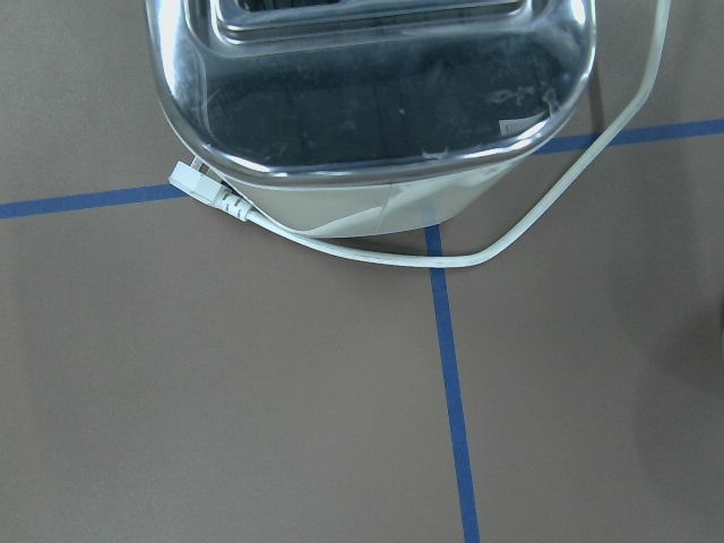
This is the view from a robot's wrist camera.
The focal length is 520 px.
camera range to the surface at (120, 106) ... 14 inches
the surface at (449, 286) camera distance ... 14 inches
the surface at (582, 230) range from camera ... 14 inches
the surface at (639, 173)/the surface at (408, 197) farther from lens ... the surface at (639, 173)
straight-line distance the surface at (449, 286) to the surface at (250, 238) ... 5 inches
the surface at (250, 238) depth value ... 14 inches
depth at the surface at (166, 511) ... 13 inches
